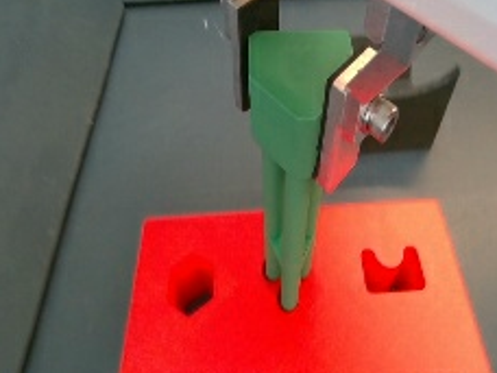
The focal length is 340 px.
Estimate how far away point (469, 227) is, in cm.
31.2
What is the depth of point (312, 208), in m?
0.182
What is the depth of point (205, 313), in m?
0.227
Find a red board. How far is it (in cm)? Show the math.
Pixel: (391, 361)
Edges: (127, 337), (478, 337)
Span in pixels = 478 - 127 = 351 px
Actual span ≈ 22.6 cm
Distance from the camera = focal length × actual span / span in pixels = 340 × 22.6 / 351 = 21.9 cm
